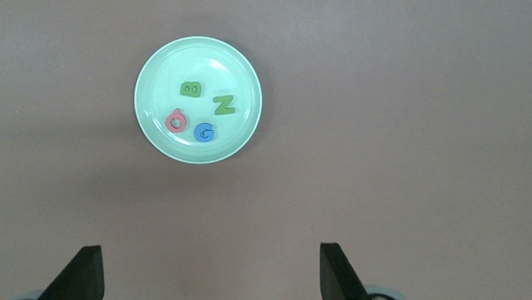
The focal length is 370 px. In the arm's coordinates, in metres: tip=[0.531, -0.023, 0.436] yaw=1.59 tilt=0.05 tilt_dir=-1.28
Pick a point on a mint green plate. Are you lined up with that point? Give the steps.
Mint green plate: at (198, 100)
Where the gripper would land: (238, 118)
Gap right in the picture ≈ -0.064 m
Gap up in the picture ≈ 0.029 m
Picture right, in the arm's axes = (cos(yaw), sin(yaw)) = (cos(1.59), sin(1.59)) = (-0.019, 1.000)
Picture up, in the arm's axes = (-sin(yaw), cos(yaw)) = (-1.000, -0.019)
Move = gap right * picture right + gap up * picture up = -0.064 * (-0.019, 1.000) + 0.029 * (-1.000, -0.019) = (-0.028, -0.065) m
New position = tip + move = (0.531, -0.023) + (-0.028, -0.065) = (0.503, -0.088) m
Distance to move = sqrt((-0.028)^2 + (-0.065)^2) = 0.071 m
Lined up (within 0.02 m)? 0.071 >= 0.02, so no
